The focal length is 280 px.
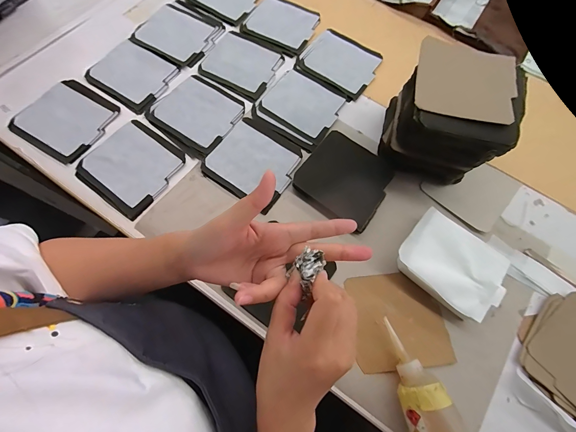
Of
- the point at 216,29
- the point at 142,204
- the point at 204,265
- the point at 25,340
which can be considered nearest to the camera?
the point at 25,340

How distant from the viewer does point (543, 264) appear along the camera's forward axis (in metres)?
0.439

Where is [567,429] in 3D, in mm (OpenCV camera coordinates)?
(350, 267, 357)

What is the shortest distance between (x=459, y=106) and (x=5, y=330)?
1.645 feet

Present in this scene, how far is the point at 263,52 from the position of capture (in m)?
0.561

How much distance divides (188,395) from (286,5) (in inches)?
27.86

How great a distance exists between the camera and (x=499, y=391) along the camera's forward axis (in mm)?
383

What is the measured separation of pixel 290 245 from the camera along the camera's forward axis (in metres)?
0.269

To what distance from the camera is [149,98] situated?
51.1 cm

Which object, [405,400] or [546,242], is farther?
[546,242]

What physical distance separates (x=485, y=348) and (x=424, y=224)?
0.189m

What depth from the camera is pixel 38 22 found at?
0.553 meters

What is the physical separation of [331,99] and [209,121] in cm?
22.7

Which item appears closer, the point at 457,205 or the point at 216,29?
the point at 457,205

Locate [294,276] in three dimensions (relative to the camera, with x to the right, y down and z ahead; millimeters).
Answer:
(5, 52, 245)

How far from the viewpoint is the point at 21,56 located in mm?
513

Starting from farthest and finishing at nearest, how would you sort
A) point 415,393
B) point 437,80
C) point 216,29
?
point 216,29, point 437,80, point 415,393

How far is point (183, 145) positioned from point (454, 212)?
466 mm

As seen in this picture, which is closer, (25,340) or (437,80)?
(25,340)

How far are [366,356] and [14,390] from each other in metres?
0.354

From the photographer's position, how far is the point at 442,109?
0.369 metres

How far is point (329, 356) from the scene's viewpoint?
205 millimetres

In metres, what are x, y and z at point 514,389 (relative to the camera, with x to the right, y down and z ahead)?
(0.303, 0.232, 0.379)
